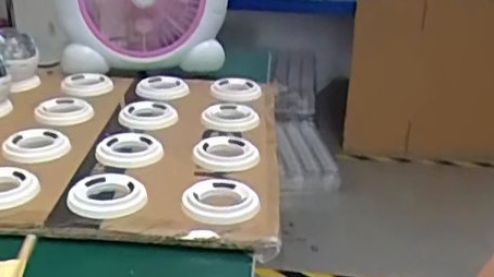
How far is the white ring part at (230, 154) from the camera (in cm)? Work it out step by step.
Edge pixels: (192, 154), (259, 154)
Physical size ≈ 7.4 cm
Size in the image = 259 - 192 = 67 px
Focal length ≈ 640 px
Depth = focal length · physical size / size in the image = 640 · 7.4 / 67 = 70.7 cm
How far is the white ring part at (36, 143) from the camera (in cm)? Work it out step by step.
Edge pixels: (1, 149), (70, 142)
Physical size ≈ 7.6 cm
Size in the image = √((70 - 1)² + (149 - 142)²) = 69 px
Depth = focal length · physical size / size in the image = 640 · 7.6 / 69 = 70.5 cm
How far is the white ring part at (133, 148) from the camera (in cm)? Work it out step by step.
Edge pixels: (95, 151), (164, 151)
Physical size ≈ 7.6 cm
Size in the image = 164 - 95 = 69 px
Depth = focal length · physical size / size in the image = 640 · 7.6 / 69 = 70.5 cm
